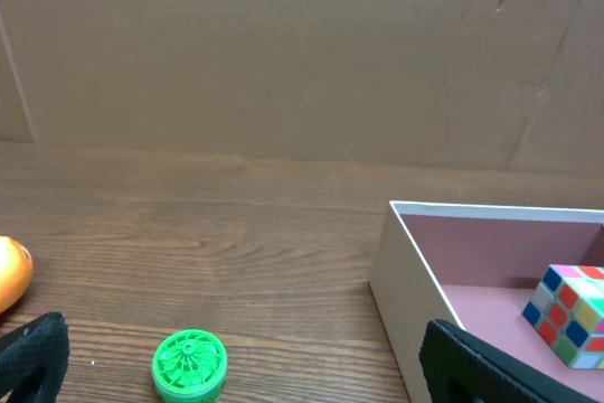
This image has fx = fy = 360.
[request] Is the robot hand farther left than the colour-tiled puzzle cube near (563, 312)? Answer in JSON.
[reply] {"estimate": true}
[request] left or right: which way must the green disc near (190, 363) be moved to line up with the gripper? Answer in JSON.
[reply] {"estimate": "right"}
